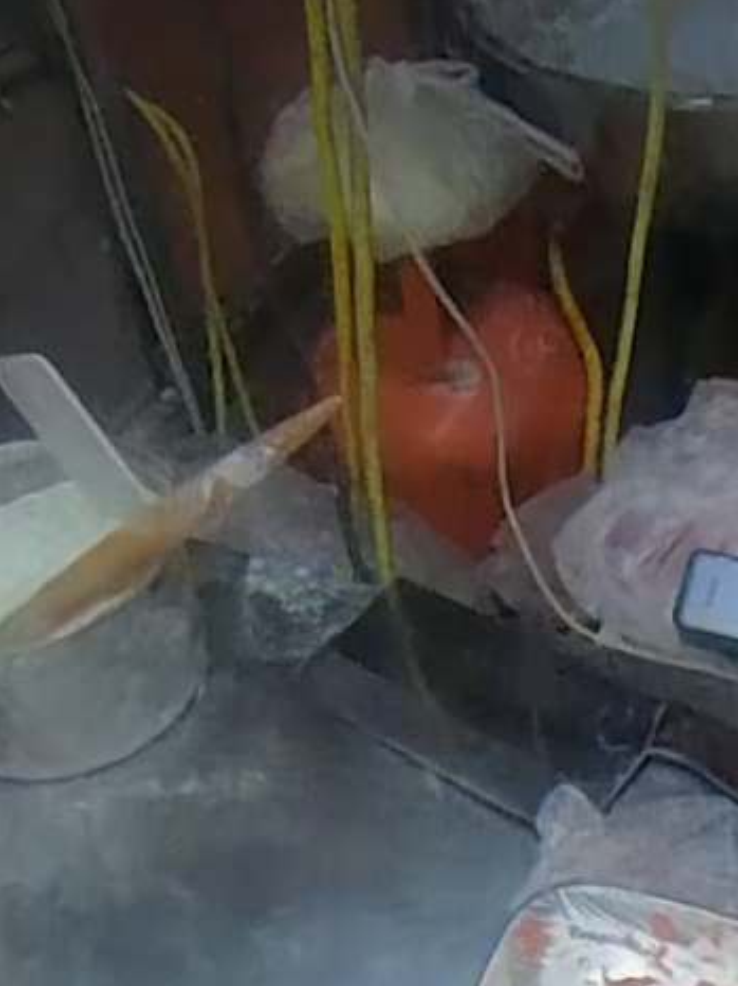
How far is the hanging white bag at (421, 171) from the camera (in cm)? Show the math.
Endpoints: (260, 159), (579, 159)
Physical size ≈ 26.3 cm
Size in the image = 579 − 260 = 319 px
Focal length ≈ 1220 px
Distance from the camera = focal length × physical size / size in the image = 1220 × 26.3 / 319 = 100.6 cm
